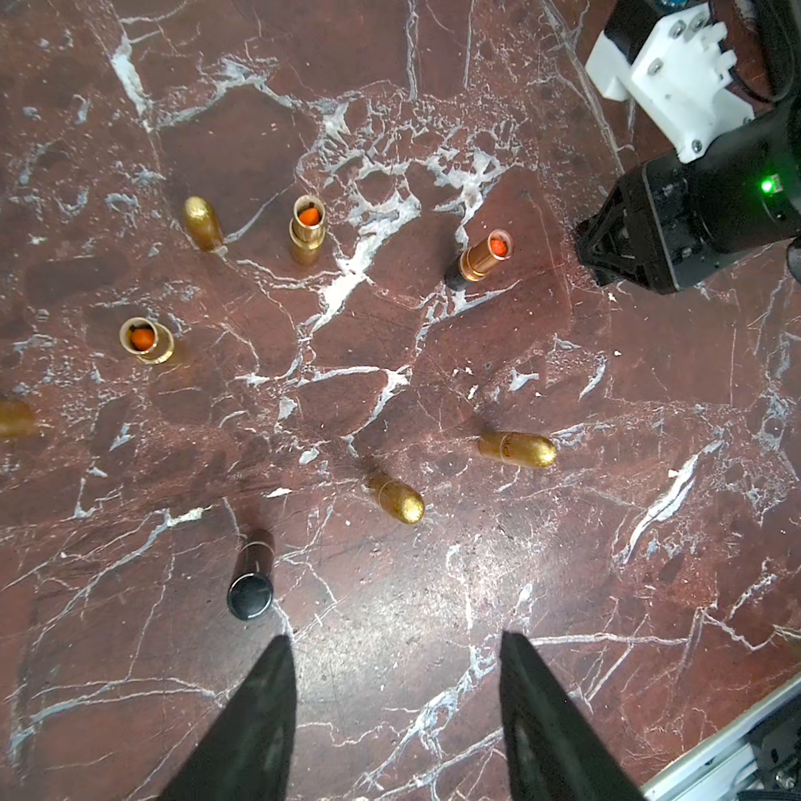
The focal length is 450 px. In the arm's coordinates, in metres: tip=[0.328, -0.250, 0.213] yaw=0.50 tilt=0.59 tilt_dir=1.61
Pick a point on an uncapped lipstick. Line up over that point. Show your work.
Uncapped lipstick: at (483, 261)
Going straight down, the gripper lands at: (309, 502)
Offset right in the image ~ 0.092 m
Offset up in the image ~ 0.132 m
Image right, in the arm's axes = (cos(yaw), sin(yaw)) = (cos(0.50), sin(0.50)) = (0.878, 0.479)
Image up, in the arm's axes = (-sin(yaw), cos(yaw)) = (-0.479, 0.878)
Move = offset right * image right + offset up * image up = 0.092 * (0.878, 0.479) + 0.132 * (-0.479, 0.878) = (0.018, 0.160) m
Goal = tip + move = (0.328, -0.250) + (0.018, 0.160) = (0.346, -0.090) m
Length of the move = sqrt(0.018**2 + 0.160**2) = 0.161 m
Lined up before moving (within 0.02 m)? 0.161 >= 0.02, so no
